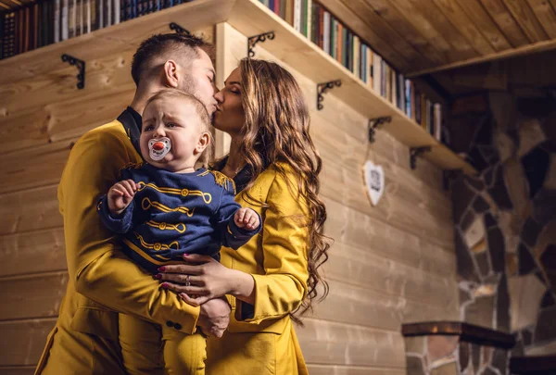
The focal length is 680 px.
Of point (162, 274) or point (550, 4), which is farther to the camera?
point (550, 4)

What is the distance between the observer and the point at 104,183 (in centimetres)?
158

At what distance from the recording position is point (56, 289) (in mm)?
2801

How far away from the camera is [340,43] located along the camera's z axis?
3.45 m

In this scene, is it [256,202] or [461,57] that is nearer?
[256,202]

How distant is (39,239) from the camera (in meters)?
2.91

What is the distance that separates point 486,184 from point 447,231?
0.47 metres

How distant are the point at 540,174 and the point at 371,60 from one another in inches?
76.8

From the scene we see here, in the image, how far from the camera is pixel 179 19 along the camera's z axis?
8.57ft

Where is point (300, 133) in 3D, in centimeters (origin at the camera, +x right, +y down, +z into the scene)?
(6, -15, 189)

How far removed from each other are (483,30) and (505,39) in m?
0.18

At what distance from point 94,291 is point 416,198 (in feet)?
11.3

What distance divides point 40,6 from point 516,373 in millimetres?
3842

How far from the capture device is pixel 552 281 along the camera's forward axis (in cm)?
482

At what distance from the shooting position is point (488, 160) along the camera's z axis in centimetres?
516

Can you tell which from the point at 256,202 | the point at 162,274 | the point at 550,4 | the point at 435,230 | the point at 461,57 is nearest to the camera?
the point at 162,274

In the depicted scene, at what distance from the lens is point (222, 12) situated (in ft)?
8.43

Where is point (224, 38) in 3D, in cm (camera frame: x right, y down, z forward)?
(-21, -58, 261)

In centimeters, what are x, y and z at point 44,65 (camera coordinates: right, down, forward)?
(-104, -55, 302)

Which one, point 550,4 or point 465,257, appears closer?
point 550,4

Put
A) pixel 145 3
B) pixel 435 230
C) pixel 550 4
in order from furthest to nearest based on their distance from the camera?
1. pixel 435 230
2. pixel 550 4
3. pixel 145 3

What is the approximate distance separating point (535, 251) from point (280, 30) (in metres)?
3.05

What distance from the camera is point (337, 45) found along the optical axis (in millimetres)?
3412
